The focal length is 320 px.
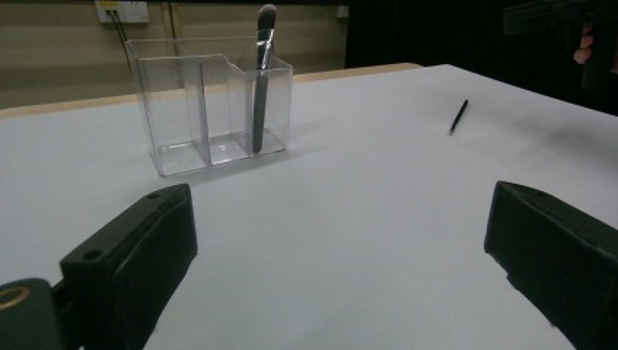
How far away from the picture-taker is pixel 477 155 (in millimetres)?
358

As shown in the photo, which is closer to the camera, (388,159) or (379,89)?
(388,159)

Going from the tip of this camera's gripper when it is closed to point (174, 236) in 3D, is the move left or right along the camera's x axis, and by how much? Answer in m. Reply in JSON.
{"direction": "left", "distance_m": 0.044}

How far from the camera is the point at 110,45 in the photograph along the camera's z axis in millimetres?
1218

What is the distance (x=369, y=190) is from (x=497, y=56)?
107.9 centimetres

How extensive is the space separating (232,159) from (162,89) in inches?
3.46

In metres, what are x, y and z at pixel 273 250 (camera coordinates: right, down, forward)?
(-0.024, 0.051, 0.214)

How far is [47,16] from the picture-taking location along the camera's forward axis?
1073 mm

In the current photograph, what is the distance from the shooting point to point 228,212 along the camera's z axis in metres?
0.241

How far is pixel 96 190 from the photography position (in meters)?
0.249

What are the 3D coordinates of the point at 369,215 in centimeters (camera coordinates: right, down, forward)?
(4.9, 3.3, 25.3)

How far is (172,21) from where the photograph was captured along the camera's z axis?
1.319 m

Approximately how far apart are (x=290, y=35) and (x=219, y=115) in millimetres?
1582

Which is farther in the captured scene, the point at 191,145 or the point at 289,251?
the point at 191,145

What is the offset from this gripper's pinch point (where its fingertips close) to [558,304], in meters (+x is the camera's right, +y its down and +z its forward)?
(0.045, 0.022, -0.043)

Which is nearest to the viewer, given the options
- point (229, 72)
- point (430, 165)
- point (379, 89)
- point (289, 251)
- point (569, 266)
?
point (569, 266)

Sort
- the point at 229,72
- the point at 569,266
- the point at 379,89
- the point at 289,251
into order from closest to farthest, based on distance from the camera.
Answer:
1. the point at 569,266
2. the point at 289,251
3. the point at 229,72
4. the point at 379,89

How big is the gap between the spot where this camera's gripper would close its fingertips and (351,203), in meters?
0.154

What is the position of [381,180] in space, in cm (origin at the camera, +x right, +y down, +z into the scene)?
(6.9, 0.6, 29.7)

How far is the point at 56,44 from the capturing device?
1.119 m

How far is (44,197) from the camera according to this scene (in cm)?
23.7

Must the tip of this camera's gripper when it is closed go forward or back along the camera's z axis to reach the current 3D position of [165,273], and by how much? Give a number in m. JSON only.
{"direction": "back", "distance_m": 0.039}

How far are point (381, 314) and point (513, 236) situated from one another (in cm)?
11.8

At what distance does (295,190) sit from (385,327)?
0.132m

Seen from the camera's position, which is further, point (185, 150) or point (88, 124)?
point (88, 124)

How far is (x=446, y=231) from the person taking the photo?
0.245 meters

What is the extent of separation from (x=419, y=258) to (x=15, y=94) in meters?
1.477
